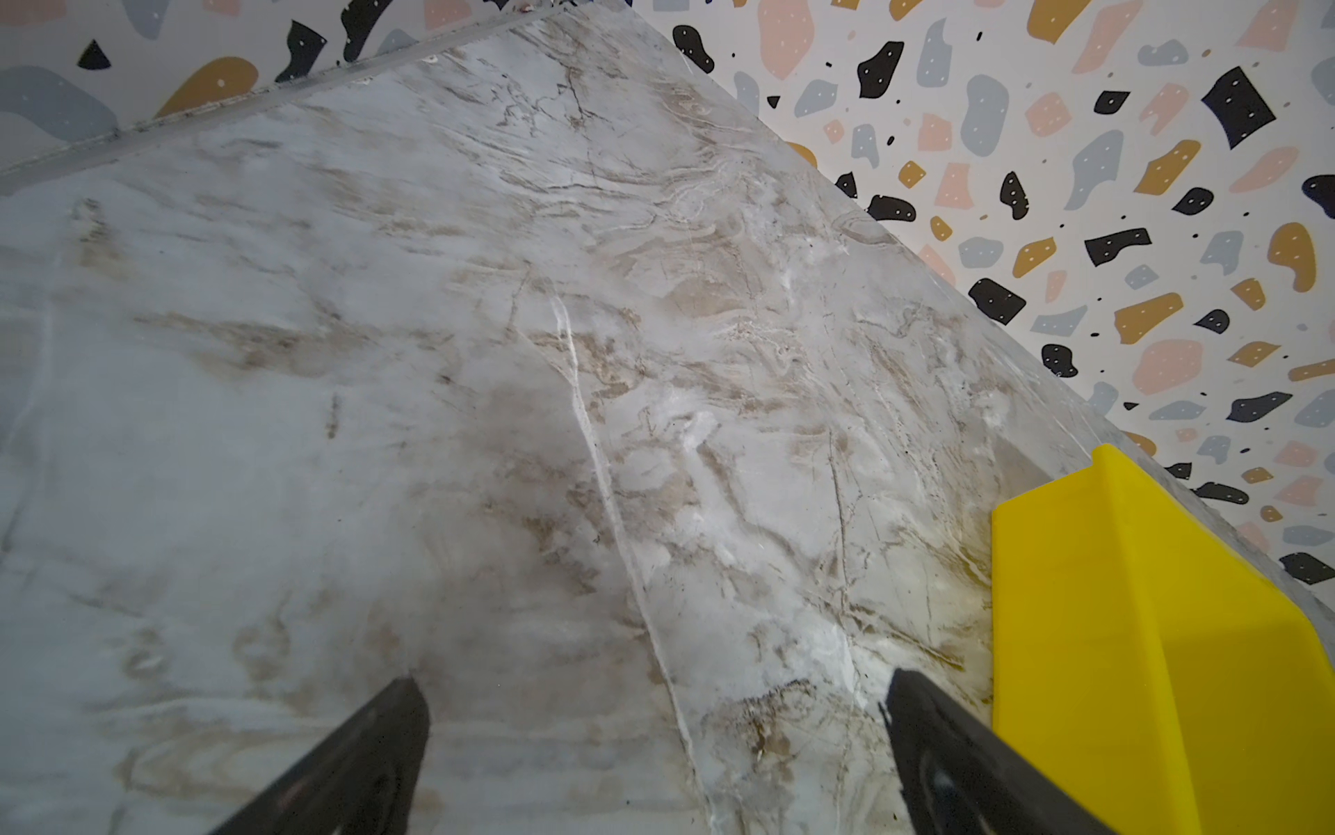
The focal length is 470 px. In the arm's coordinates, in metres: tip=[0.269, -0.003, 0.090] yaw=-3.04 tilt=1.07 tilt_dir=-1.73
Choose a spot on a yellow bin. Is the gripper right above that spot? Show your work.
Yellow bin: at (1165, 682)
Where the gripper would land: (548, 724)
Gap right in the image ≈ 0.233 m
Gap up in the image ≈ 0.012 m
Image right, in the arm's axes = (cos(yaw), sin(yaw)) = (cos(-3.04), sin(-3.04)) = (-0.995, -0.101)
Image up, in the arm's axes = (-sin(yaw), cos(yaw)) = (0.101, -0.995)
Move = gap right × image right + gap up × image up = 0.233 × (-0.995, -0.101) + 0.012 × (0.101, -0.995) = (-0.231, -0.035) m
Target = tip + move = (0.269, -0.003) + (-0.231, -0.035) = (0.038, -0.038) m
Length of the move = √((-0.231)² + (-0.035)²) = 0.234 m
Lined up (within 0.02 m)? 0.234 ≥ 0.02, so no
